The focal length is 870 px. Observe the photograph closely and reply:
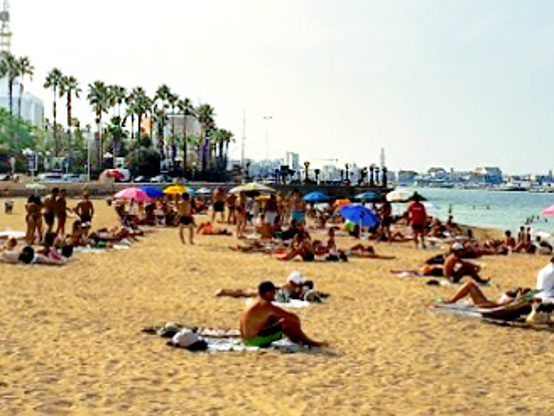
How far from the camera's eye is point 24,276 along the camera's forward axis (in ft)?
47.0

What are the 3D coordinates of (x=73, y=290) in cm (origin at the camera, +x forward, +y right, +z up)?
(1310, -311, -125)

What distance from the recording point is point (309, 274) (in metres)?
17.1

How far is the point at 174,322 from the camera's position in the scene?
35.1 ft

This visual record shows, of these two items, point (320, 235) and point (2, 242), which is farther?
point (320, 235)

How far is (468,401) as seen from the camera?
7486mm

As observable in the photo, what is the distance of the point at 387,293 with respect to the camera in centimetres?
1451

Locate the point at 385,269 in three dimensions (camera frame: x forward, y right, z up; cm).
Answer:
(1881, 231, -132)

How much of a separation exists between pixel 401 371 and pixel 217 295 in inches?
195

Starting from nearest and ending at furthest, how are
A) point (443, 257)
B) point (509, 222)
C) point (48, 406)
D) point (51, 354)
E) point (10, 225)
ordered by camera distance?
point (48, 406) → point (51, 354) → point (443, 257) → point (10, 225) → point (509, 222)

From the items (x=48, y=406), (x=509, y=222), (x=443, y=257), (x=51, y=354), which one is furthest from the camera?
(x=509, y=222)

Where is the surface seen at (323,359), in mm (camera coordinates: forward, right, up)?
(8879, 466, -1533)

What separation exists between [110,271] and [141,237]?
9194 mm

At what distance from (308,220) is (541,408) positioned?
117 ft

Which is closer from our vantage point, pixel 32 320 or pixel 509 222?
pixel 32 320

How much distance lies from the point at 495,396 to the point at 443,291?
24.0 ft

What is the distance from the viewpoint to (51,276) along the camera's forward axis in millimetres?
14604

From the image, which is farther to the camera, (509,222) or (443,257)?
(509,222)

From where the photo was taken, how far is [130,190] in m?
26.8

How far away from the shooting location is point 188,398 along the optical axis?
7.05m

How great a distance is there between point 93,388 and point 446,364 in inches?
146

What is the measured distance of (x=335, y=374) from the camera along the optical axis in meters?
8.23

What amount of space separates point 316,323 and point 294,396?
12.5 feet
